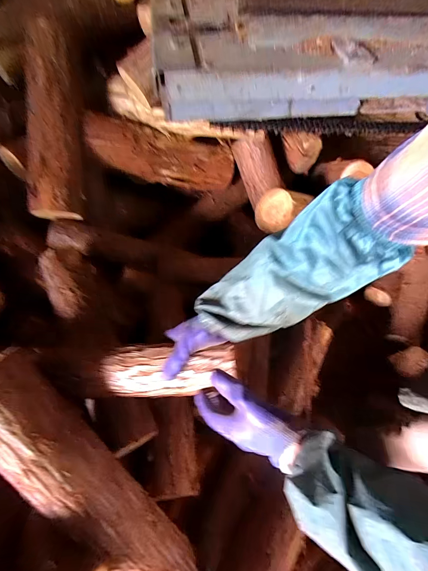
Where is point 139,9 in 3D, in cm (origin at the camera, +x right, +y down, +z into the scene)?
(-24.6, -91.3, 92.1)

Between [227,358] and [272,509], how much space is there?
450 mm

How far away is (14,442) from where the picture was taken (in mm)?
366

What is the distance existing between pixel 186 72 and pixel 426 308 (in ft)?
3.71

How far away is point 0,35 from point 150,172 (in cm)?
49.8

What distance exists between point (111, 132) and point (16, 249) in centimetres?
43.3

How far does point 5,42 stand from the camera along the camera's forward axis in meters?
0.75

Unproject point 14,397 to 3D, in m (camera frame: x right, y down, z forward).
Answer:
(-0.268, 0.151, 0.375)

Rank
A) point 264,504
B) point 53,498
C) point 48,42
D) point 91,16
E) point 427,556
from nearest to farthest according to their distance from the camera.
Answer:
point 427,556
point 53,498
point 264,504
point 48,42
point 91,16

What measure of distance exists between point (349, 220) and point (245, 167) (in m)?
0.82

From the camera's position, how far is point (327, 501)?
0.26m

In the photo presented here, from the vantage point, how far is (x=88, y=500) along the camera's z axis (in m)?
0.40

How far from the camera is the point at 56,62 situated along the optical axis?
0.75 metres

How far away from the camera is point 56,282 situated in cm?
65.9

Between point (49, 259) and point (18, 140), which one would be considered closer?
point (49, 259)

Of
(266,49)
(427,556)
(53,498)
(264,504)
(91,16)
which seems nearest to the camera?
(427,556)

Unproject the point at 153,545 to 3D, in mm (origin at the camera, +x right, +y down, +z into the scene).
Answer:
(-97, 416, 446)

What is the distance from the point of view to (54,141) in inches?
29.40

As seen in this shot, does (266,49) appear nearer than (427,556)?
No

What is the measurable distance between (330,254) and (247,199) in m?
0.87

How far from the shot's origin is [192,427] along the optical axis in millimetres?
607

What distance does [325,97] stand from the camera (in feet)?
1.45

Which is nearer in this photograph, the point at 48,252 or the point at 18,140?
the point at 48,252
